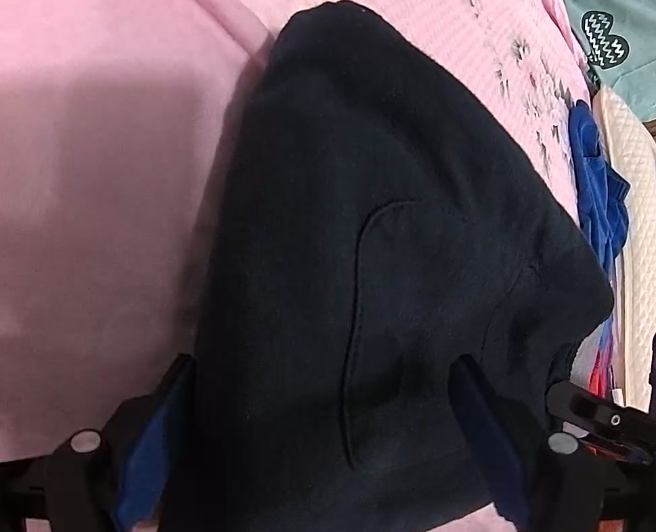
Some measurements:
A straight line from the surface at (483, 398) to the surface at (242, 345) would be 0.060 meters long.
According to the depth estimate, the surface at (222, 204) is 0.112 meters from the camera.
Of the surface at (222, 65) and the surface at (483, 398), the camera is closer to the surface at (483, 398).
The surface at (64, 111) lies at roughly 0.091 meters from the camera.
